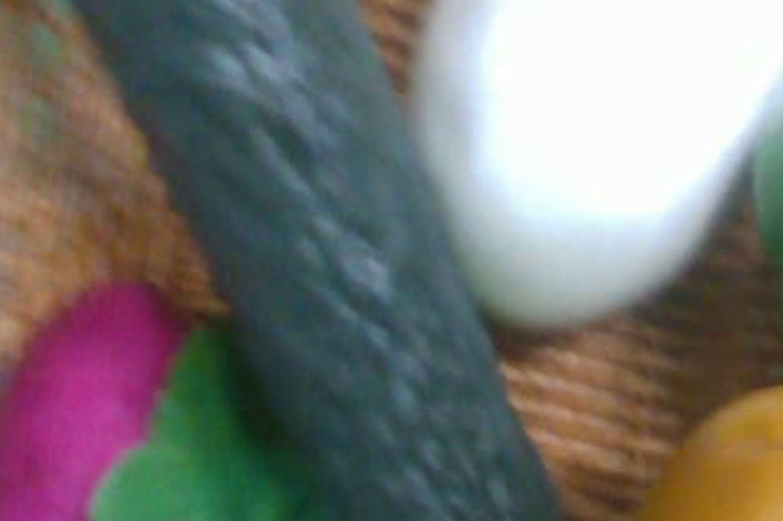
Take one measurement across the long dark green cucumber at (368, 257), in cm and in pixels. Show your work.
Physical size ≈ 3.2 cm
Edge pixels: (234, 320), (442, 223)
Size in the image = √((442 - 234)² + (320 - 223)²) = 230 px
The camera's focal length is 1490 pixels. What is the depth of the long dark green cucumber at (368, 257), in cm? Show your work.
Distance = focal length × physical size / size in the image = 1490 × 3.2 / 230 = 20.7 cm
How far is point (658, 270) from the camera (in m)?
0.244
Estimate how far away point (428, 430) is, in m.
0.204
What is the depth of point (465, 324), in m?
0.211
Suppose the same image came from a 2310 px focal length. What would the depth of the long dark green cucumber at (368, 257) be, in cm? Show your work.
Distance = focal length × physical size / size in the image = 2310 × 3.2 / 230 = 32.1 cm
